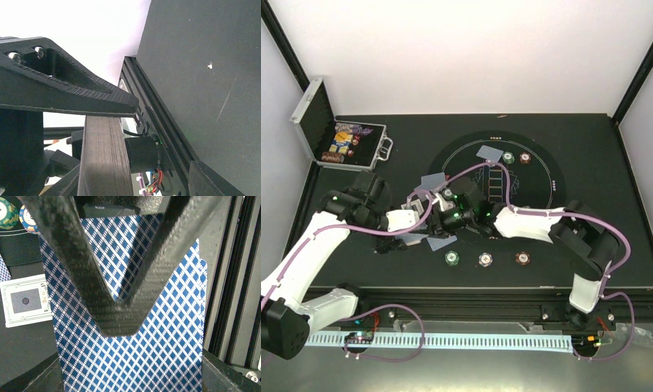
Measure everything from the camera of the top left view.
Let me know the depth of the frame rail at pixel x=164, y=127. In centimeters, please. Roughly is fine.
Close to 34 centimeters.
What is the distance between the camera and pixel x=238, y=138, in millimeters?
207 millimeters.
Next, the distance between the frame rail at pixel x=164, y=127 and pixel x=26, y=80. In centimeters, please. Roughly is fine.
Looks like 28 centimeters.
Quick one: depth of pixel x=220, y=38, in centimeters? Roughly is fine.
The camera is 24 centimeters from pixel x=220, y=38.
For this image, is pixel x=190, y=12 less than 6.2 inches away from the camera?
No
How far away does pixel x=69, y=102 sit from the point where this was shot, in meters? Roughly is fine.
0.09 meters from the camera.
